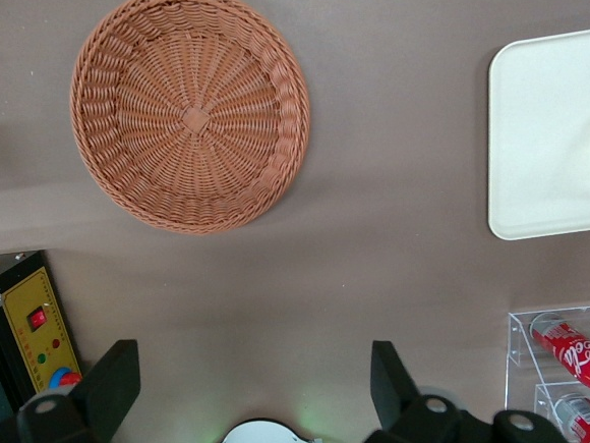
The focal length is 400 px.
The z-distance from the camera to the spot at pixel (261, 150) is 53 cm.
Looking through the camera, the spot at pixel (373, 99) is about 52 cm away.
The depth of the spot at pixel (427, 60) is 51 cm.
The depth of the spot at pixel (403, 302) is 61 cm.
From where the picture was taken, the spot at pixel (586, 435) is about 57 cm away.
From where the picture was taken, the spot at pixel (475, 214) is about 57 cm away.
The photo places the spot at pixel (521, 349) at a depth of 63 cm.
